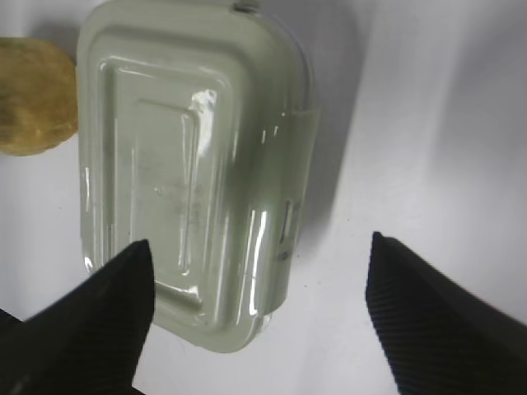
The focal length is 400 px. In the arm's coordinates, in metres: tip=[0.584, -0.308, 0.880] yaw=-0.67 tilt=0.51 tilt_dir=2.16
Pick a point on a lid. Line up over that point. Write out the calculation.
Lid: pixel (196, 123)
Going straight down, the gripper lands at: (344, 189)
Offset right in the picture ≈ -0.042 m
Offset up in the picture ≈ 0.037 m
Picture right, in the arm's axes = (cos(yaw), sin(yaw)) = (cos(-0.67), sin(-0.67)) = (0.784, -0.621)
Picture up, in the arm's axes = (-sin(yaw), cos(yaw)) = (0.621, 0.784)
Move = offset right * picture right + offset up * picture up = -0.042 * (0.784, -0.621) + 0.037 * (0.621, 0.784) = (-0.010, 0.055) m
Target = tip + move = (0.584, -0.308) + (-0.010, 0.055) = (0.574, -0.253) m
Length of the move = sqrt((-0.010)^2 + 0.055^2) = 0.056 m
Lined up to begin with (within 0.02 m)? 0.056 >= 0.02, so no
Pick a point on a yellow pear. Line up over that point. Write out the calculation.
Yellow pear: pixel (37, 72)
Going straight down, the gripper lands at: (344, 189)
Offset right in the picture ≈ -0.163 m
Offset up in the picture ≈ 0.054 m
Picture right, in the arm's axes = (cos(yaw), sin(yaw)) = (cos(-0.67), sin(-0.67)) = (0.784, -0.621)
Picture up, in the arm's axes = (-sin(yaw), cos(yaw)) = (0.621, 0.784)
Move = offset right * picture right + offset up * picture up = -0.163 * (0.784, -0.621) + 0.054 * (0.621, 0.784) = (-0.094, 0.144) m
Target = tip + move = (0.584, -0.308) + (-0.094, 0.144) = (0.490, -0.164) m
Length of the move = sqrt((-0.094)^2 + 0.144^2) = 0.172 m
Lined up to begin with (within 0.02 m)? 0.172 >= 0.02, so no
